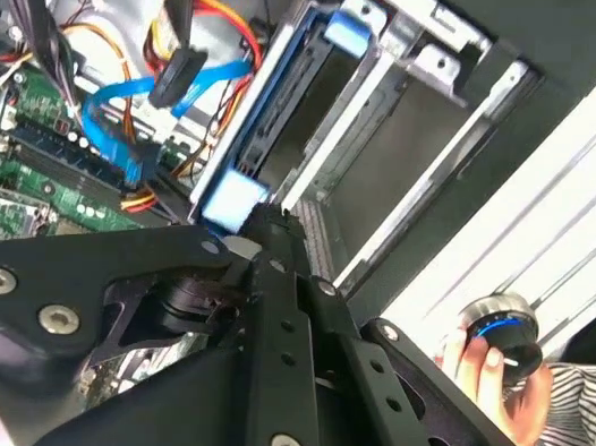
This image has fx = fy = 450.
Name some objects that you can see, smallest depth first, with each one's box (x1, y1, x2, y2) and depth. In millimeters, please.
- blue flat cable: [82, 60, 252, 183]; 173 mm
- green circuit board: [14, 69, 71, 135]; 326 mm

